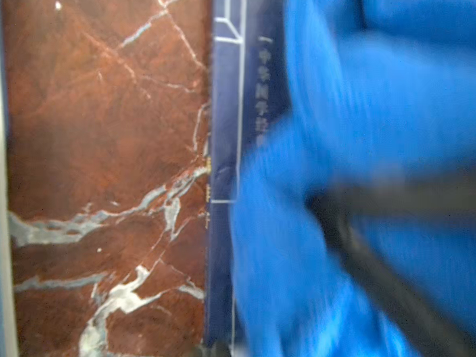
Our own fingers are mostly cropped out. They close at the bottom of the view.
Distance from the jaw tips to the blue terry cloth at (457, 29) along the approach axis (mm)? Roughly 22 millimeters.
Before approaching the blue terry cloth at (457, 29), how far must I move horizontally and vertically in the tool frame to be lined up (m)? Move 0.066 meters right and 0.094 meters up.
